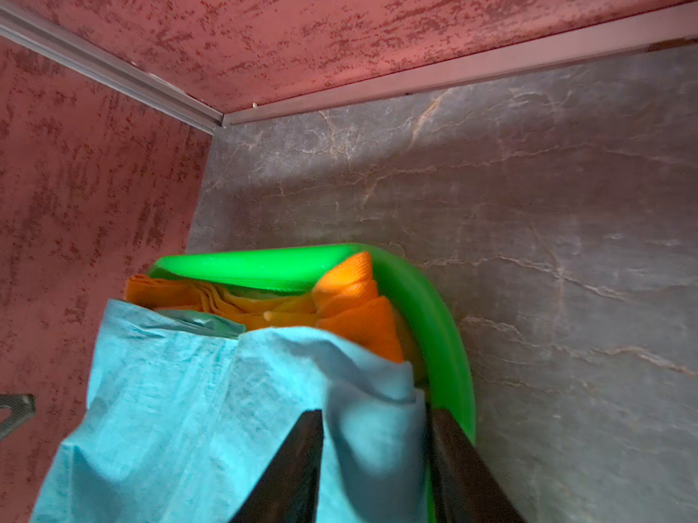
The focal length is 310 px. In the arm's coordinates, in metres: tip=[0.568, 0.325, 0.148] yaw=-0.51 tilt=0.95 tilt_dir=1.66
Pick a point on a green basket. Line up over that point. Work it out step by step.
Green basket: at (256, 269)
Spot straight below the gripper: (372, 430)
Offset right in the image ≈ -0.138 m
Offset up in the image ≈ 0.074 m
Image right, in the arm's axes = (cos(yaw), sin(yaw)) = (cos(-0.51), sin(-0.51)) = (0.873, -0.488)
Image up, in the arm's axes = (-sin(yaw), cos(yaw)) = (0.488, 0.873)
Move = offset right × image right + offset up × image up = -0.138 × (0.873, -0.488) + 0.074 × (0.488, 0.873) = (-0.084, 0.132) m
Target = tip + move = (0.568, 0.325) + (-0.084, 0.132) = (0.484, 0.457) m
Distance to move = √((-0.084)² + 0.132²) = 0.156 m
Already lined up (within 0.02 m)? 0.156 ≥ 0.02, so no
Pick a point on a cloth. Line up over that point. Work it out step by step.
Cloth: at (198, 398)
Spot straight below the gripper: (372, 430)
Offset right in the image ≈ -0.194 m
Offset up in the image ≈ -0.012 m, ignoring height (the point only appears above the landing spot because of the viewpoint)
Image right, in the arm's axes = (cos(yaw), sin(yaw)) = (cos(-0.51), sin(-0.51)) = (0.873, -0.488)
Image up, in the arm's axes = (-sin(yaw), cos(yaw)) = (0.488, 0.873)
Move = offset right × image right + offset up × image up = -0.194 × (0.873, -0.488) + (-0.012) × (0.488, 0.873) = (-0.175, 0.084) m
Target = tip + move = (0.568, 0.325) + (-0.175, 0.084) = (0.393, 0.409) m
Distance to move = √((-0.175)² + 0.084²) = 0.194 m
Already lined up (within 0.02 m)? 0.194 ≥ 0.02, so no
